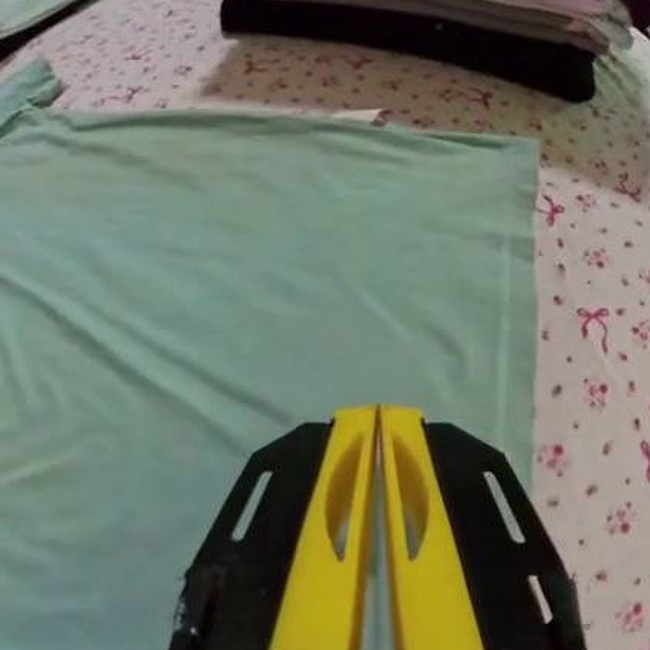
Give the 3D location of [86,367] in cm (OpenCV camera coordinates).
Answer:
(-15.1, 2.1, 25.0)

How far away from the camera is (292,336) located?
24.9 centimetres

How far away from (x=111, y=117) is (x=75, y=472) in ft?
1.039

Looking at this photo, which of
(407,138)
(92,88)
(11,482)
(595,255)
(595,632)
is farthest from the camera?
(92,88)

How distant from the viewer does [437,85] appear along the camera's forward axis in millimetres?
368

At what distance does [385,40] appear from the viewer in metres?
0.390

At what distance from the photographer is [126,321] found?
10.31 inches

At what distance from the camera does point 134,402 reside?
237 millimetres

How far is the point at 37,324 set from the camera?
268 mm

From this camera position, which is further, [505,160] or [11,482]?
[505,160]

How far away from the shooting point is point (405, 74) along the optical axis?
37.7 centimetres

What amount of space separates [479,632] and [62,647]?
0.252 meters

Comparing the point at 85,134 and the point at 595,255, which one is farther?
the point at 85,134

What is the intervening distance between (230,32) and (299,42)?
8.8cm

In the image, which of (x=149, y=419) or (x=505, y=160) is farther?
(x=505, y=160)

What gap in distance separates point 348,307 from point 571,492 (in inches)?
6.63

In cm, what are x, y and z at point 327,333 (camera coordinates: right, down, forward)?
(0.1, 0.5, 24.9)

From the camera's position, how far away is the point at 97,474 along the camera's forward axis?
0.719 ft

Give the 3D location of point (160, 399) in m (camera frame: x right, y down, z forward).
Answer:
(-0.096, 0.040, 0.237)

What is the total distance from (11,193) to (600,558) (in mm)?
533

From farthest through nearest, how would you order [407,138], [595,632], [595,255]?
[407,138] → [595,255] → [595,632]

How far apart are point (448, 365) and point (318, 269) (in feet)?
0.326

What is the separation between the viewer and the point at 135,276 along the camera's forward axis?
0.277 meters
